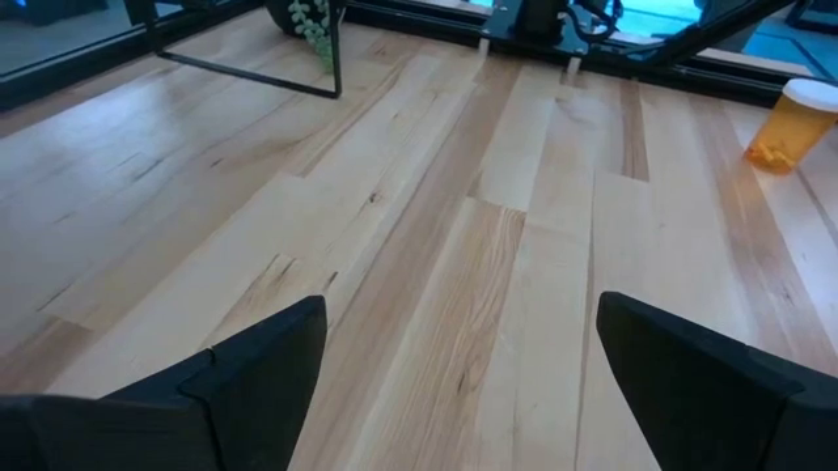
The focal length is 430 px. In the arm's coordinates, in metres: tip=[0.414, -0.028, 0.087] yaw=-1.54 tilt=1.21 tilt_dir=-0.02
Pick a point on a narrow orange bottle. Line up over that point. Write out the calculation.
Narrow orange bottle: at (804, 113)
Going straight down, the gripper lands at: (422, 460)
Offset right in the image: about 0.296 m
Offset up in the image: about 0.246 m
Image right, in the arm's axes = (cos(yaw), sin(yaw)) = (cos(-1.54), sin(-1.54)) = (0.031, -1.000)
Image up, in the arm's axes = (-sin(yaw), cos(yaw)) = (1.000, 0.031)
Move = offset right * image right + offset up * image up = 0.296 * (0.031, -1.000) + 0.246 * (1.000, 0.031) = (0.255, -0.288) m
Goal = tip + move = (0.414, -0.028) + (0.255, -0.288) = (0.669, -0.316) m
Distance to move = sqrt(0.255^2 + (-0.288)^2) = 0.385 m
Already lined up (within 0.02 m)? 0.385 >= 0.02, so no
